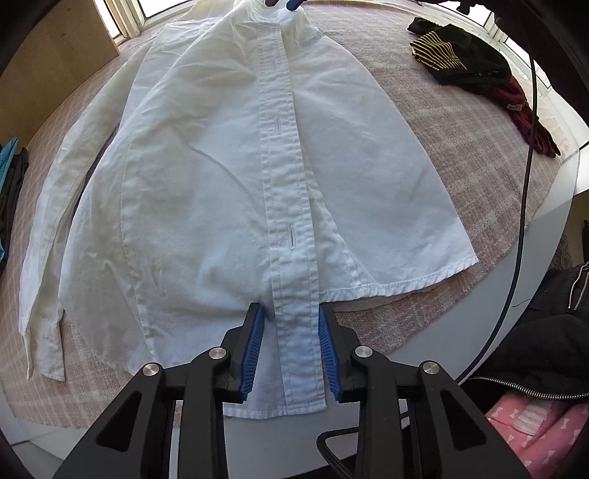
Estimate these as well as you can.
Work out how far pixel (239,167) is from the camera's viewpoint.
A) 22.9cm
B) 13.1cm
B
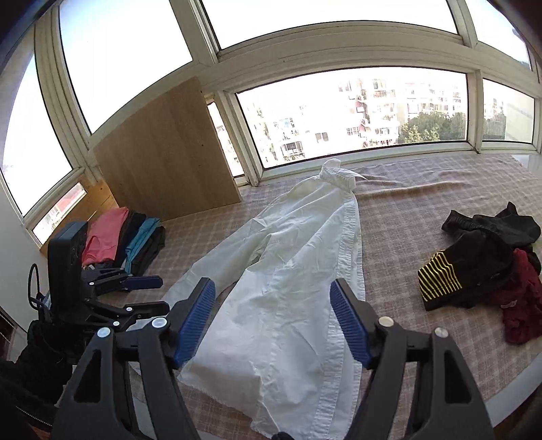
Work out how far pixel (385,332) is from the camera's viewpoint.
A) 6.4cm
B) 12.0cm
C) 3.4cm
A
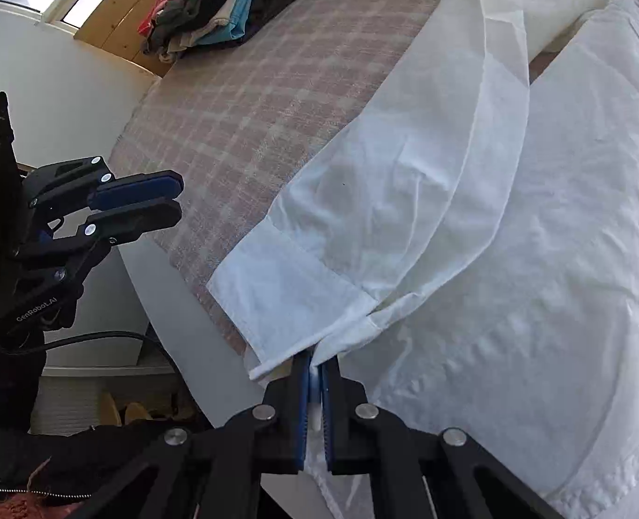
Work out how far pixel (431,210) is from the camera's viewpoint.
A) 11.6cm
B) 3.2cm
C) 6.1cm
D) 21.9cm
A
